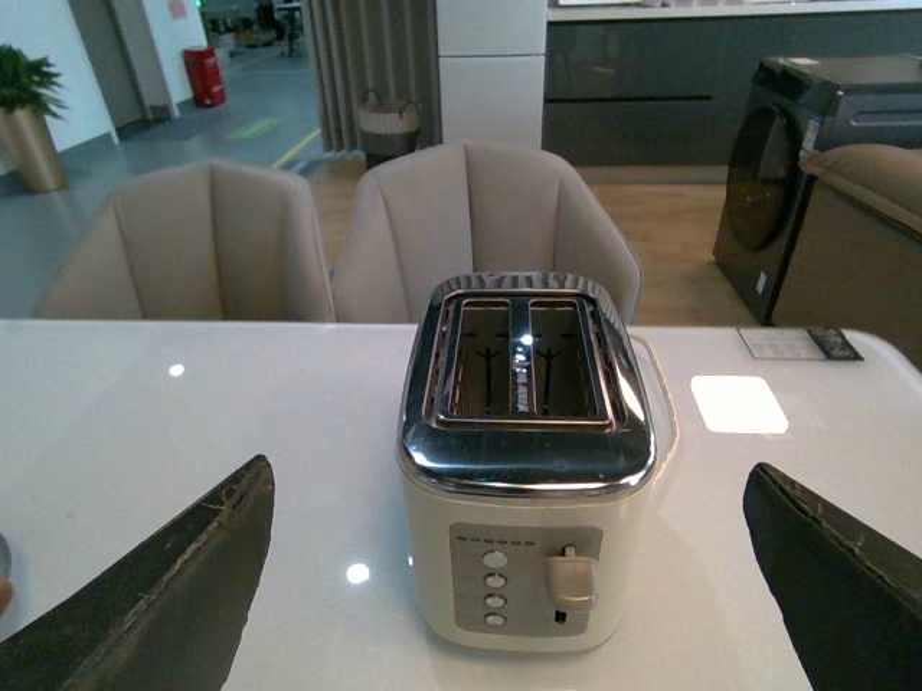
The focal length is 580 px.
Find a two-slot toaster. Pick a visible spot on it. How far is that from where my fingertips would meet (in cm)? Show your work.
Where the fingertips would meet: at (506, 480), depth ≈ 10.0 cm
Two-slot toaster: at (526, 497), depth ≈ 29.8 cm
Forward = object depth − fingertip depth = 29.8 − 10.0 = 19.8 cm
Right of the fingertips ≈ 2.6 cm
Down from the fingertips ≈ 5.3 cm
Distance = √(forward² + right² + down²) = √(19.8² + 2.6² + 5.3²) = 20.7 cm
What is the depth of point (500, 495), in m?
0.30
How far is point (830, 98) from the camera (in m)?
1.74
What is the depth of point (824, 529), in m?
0.08
